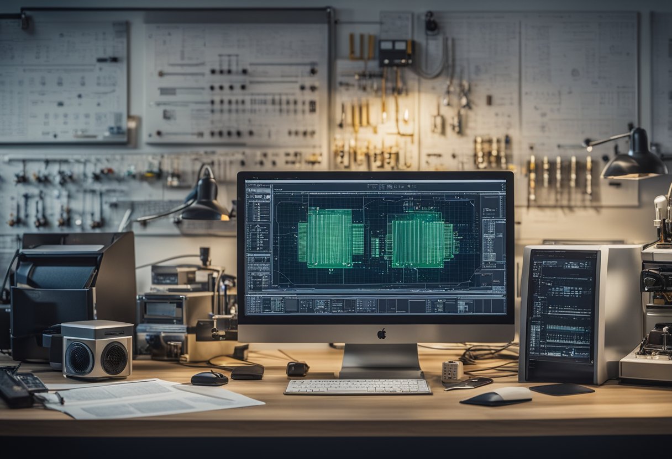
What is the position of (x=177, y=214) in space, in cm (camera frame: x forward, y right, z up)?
(244, -71, 7)

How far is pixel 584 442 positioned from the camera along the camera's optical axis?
206 cm

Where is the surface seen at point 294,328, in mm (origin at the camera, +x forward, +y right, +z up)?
(1663, -126, -301)

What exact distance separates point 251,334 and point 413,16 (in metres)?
1.60

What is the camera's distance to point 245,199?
5.54 ft

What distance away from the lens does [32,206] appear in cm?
245

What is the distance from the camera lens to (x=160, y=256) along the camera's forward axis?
7.99 feet

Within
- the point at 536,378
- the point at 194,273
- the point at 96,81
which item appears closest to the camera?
the point at 536,378

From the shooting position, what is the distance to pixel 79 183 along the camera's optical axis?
2457 millimetres

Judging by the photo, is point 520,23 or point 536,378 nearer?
point 536,378

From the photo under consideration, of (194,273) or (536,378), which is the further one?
(194,273)

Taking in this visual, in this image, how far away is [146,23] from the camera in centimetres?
245

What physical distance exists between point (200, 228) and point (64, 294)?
712mm

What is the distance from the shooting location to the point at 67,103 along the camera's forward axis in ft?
8.09

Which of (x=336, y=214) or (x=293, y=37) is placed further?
(x=293, y=37)

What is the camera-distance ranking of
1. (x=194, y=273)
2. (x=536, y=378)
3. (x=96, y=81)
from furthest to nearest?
(x=96, y=81)
(x=194, y=273)
(x=536, y=378)

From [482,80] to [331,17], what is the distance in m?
0.72

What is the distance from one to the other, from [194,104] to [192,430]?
1.62 metres

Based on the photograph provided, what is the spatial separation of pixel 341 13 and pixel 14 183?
1.65 metres

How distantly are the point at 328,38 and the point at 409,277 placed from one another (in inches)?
50.0

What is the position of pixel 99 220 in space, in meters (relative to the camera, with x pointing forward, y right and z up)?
(2.44, -1.05, 0.04)

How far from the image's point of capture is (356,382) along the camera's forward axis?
1520 millimetres

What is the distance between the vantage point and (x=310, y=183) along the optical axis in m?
1.70
